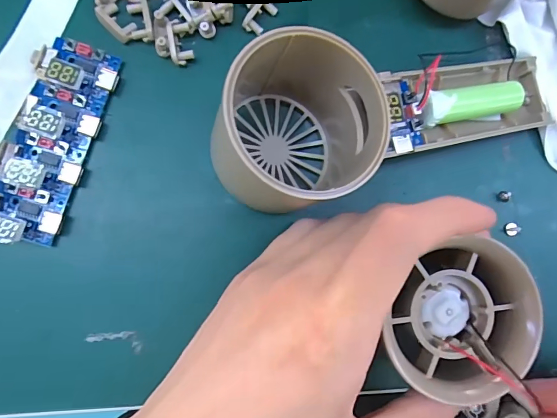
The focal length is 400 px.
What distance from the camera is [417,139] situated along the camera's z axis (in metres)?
0.170

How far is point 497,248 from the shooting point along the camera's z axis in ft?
0.457

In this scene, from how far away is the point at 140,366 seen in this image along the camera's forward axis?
173mm

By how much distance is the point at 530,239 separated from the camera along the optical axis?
194 mm

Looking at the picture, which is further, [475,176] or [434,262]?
[475,176]

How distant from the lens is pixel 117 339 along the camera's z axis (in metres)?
0.175

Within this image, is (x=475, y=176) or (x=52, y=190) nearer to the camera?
(x=52, y=190)

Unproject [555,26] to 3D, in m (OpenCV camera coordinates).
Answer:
(0.137, -0.090, 0.194)

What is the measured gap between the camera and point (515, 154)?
19.8 cm

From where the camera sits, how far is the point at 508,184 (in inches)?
7.70

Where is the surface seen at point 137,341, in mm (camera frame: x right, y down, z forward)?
(-60, 57, 176)

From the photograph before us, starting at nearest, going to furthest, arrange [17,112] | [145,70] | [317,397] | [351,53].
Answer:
[317,397]
[351,53]
[17,112]
[145,70]

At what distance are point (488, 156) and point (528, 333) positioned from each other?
9.1 cm

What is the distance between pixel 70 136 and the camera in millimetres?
177

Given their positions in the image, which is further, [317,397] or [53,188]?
[53,188]

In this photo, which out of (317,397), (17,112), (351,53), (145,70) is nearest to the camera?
(317,397)

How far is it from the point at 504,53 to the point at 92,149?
0.205m

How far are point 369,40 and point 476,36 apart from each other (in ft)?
0.180

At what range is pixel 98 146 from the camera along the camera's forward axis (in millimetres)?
183

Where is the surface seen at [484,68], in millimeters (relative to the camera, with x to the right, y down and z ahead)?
(95, -65, 182)

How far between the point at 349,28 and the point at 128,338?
18.1cm

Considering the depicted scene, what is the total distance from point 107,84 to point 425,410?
182 millimetres
